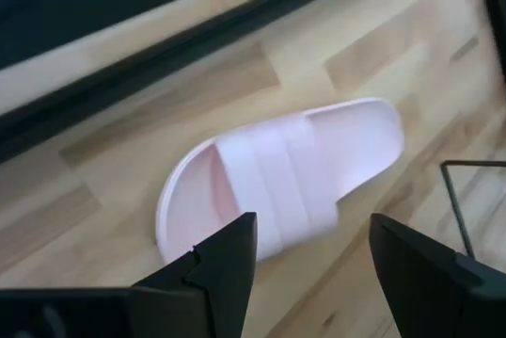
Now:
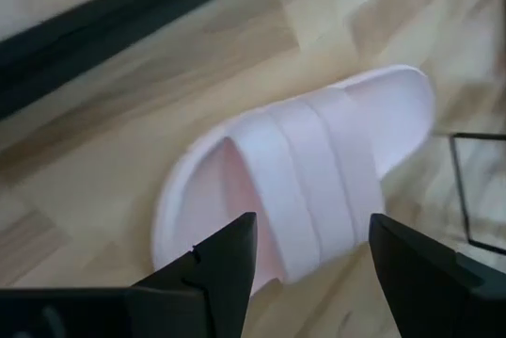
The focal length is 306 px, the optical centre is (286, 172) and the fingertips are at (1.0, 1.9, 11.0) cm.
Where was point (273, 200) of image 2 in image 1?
[244, 196]
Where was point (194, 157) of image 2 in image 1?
[189, 159]
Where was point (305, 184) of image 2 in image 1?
[270, 186]
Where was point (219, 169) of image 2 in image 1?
[208, 169]
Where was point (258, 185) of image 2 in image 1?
[232, 184]
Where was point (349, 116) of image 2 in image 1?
[309, 137]
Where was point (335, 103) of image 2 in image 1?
[296, 126]
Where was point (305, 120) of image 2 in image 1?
[271, 137]
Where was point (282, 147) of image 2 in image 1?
[253, 156]
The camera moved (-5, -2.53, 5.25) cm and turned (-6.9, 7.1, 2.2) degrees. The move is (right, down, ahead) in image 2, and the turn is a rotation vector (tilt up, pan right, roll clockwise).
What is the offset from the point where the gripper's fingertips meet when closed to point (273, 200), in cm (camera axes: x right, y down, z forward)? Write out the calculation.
Same point in image 1: (244, 196)
Lens distortion: small
With the camera's turn undone = (244, 196) rotated by (6.9, -7.1, -2.2) degrees = (205, 162)
Parallax in x = 205 − 273 = -68 px
Pixels from centre = 205 − 286 = -81 px
Depth = (focal length × move right − pixels from centre × move ahead) / parallax = (306 × (-5) − (-81) × 5.25) / (-68) = (-1530 − (-425.25)) / (-68) = -1104.75 / (-68) = 16.2 cm
Right of the camera = (x − centre x) × depth / focal length = (273 − 286) × 16.2 / 306 = -0.7 cm
Down from the camera = (y − centre y) × depth / focal length = (200 − 172) × 16.2 / 306 = 1.5 cm
Offset = (right, down, depth) − fingertips = (-0.7, 1.5, 16.2) − (1.0, 1.9, 11.0) = (-1.7, -0.4, 5.2) cm
Between the fingers? no
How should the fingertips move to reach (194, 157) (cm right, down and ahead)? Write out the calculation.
Same point in image 1: (189, 159)
Lens distortion: small
With the camera's turn undone = (189, 159) rotated by (6.9, -7.1, -2.2) degrees = (143, 125)
Parallax in x = 143 − 194 = -51 px
Pixels from centre = 143 − 286 = -143 px
Depth = (focal length × move right − pixels from centre × move ahead) / parallax = (306 × (-5) − (-143) × 5.25) / (-51) = (-1530 − (-750.75)) / (-51) = -779.25 / (-51) = 15.3 cm
Right of the camera = (x − centre x) × depth / focal length = (194 − 286) × 15.3 / 306 = -4.6 cm
Down from the camera = (y − centre y) × depth / focal length = (157 − 172) × 15.3 / 306 = -0.8 cm
Offset = (right, down, depth) − fingertips = (-4.6, -0.8, 15.3) − (1.0, 1.9, 11.0) = (-5.6, -2.7, 4.3) cm
Between the fingers? no
